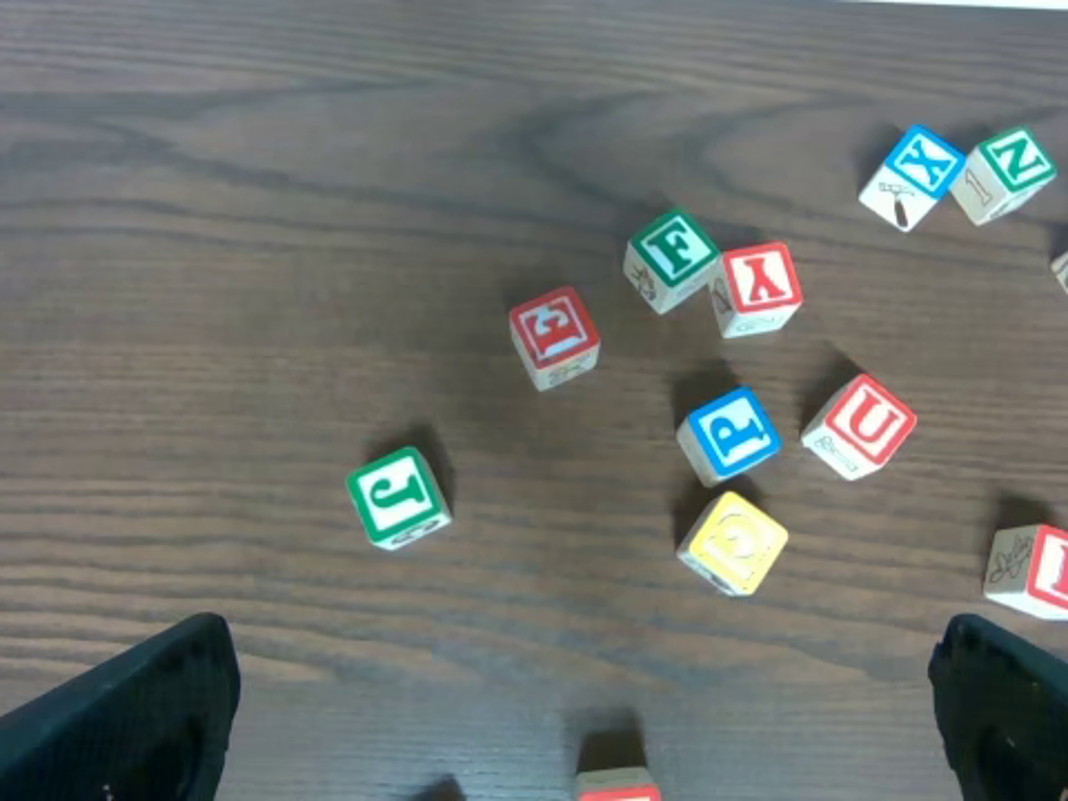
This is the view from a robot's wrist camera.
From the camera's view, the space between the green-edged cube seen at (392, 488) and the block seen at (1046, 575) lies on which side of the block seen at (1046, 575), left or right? Left
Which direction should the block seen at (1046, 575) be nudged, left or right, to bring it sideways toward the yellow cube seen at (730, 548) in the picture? Left
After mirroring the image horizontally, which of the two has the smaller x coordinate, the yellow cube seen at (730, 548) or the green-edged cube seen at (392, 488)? The yellow cube
